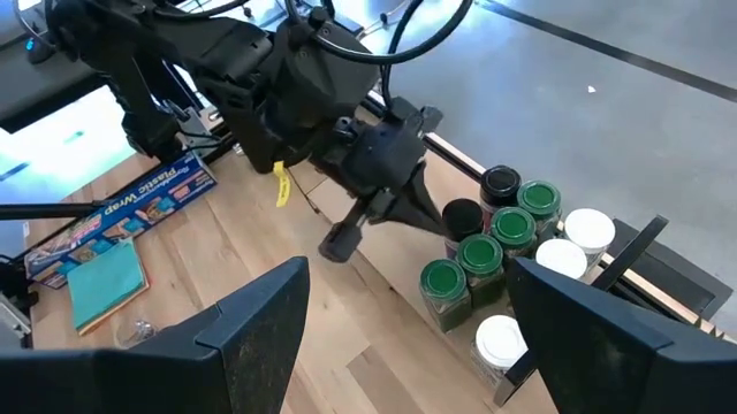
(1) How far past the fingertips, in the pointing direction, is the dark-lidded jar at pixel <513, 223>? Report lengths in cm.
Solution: About 25.7 cm.
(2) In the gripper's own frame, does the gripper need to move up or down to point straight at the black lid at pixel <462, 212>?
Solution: Down.
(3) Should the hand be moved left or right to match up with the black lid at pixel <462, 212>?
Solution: Right.
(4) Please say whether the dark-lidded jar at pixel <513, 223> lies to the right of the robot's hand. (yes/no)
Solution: Yes.
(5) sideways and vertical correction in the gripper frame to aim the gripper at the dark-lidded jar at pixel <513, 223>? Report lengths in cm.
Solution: Right 13.1 cm, down 9.3 cm.
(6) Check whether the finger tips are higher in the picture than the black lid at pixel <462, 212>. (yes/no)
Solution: No.
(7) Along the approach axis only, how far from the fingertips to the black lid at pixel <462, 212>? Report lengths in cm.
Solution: About 28.4 cm.
